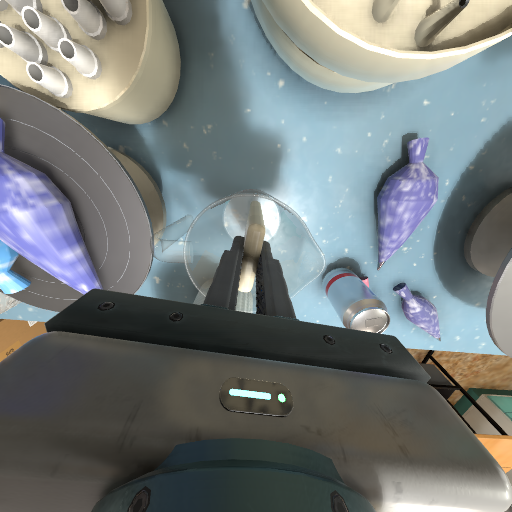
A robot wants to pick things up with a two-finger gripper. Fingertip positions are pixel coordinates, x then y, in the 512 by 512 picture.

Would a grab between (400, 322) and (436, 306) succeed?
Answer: Yes

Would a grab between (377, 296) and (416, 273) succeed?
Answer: No

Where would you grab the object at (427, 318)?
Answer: [[400, 322], [437, 301]]

